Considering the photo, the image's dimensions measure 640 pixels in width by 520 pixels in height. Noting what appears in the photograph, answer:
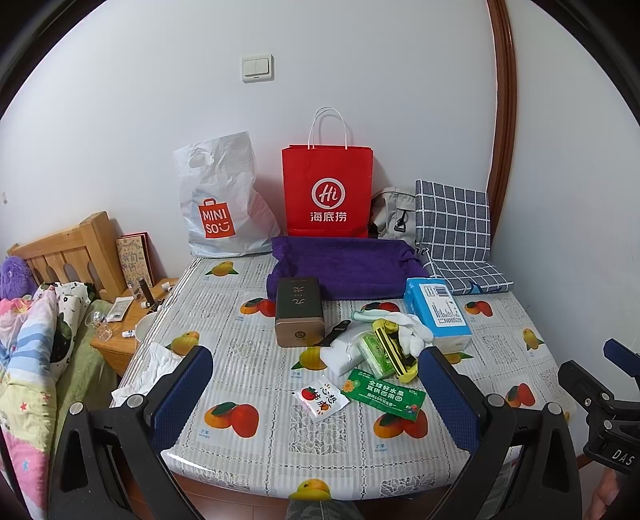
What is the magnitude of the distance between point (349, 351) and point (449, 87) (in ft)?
2.666

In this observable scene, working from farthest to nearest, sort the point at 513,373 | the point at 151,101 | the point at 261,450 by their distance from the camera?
the point at 151,101
the point at 513,373
the point at 261,450

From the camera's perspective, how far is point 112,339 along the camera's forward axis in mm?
587

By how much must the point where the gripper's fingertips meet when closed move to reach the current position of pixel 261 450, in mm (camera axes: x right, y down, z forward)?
(-73, 198, 136)

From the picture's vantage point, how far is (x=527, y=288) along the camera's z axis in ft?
1.880

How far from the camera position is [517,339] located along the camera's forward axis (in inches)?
15.81

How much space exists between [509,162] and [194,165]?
0.963 meters

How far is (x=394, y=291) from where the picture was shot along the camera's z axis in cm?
50.2

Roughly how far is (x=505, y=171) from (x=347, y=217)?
61.2 cm

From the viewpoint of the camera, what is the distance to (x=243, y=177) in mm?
511

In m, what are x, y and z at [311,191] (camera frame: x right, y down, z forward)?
(-0.013, -0.223, 0.605)

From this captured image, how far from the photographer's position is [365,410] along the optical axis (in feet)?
1.052

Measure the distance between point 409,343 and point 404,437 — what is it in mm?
143

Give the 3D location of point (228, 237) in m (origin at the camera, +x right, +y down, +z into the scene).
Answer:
(-0.218, -0.102, 0.579)

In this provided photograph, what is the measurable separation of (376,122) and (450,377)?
72.6 centimetres

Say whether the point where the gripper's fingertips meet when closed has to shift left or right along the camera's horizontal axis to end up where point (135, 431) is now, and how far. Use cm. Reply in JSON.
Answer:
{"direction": "left", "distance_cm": 5.4}

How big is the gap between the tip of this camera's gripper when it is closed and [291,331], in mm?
271

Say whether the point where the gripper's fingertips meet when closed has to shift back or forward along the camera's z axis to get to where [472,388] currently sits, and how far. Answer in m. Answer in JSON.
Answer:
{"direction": "back", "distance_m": 0.061}

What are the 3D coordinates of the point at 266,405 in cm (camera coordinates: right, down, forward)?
(-7.3, 18.9, 32.6)

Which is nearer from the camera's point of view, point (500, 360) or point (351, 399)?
point (351, 399)

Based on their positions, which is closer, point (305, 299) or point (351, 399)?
point (351, 399)

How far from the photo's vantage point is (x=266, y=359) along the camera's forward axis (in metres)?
0.395

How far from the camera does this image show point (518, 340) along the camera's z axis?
39.8 centimetres

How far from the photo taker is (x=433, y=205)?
0.576m

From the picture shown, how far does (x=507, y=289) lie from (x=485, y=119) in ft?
1.888

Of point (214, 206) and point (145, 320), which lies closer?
point (214, 206)

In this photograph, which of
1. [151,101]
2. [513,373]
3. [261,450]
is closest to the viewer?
[261,450]
